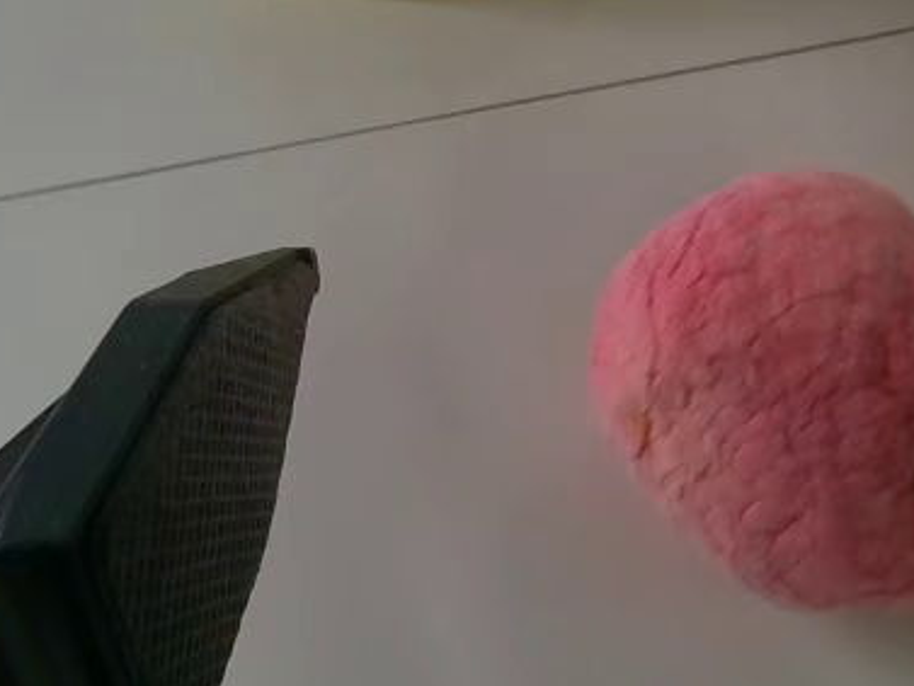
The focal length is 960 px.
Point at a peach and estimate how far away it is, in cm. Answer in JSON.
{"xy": [803, 393], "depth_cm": 12.4}
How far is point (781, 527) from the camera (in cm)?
12.5
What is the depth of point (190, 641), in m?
0.070
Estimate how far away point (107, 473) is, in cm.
6.0
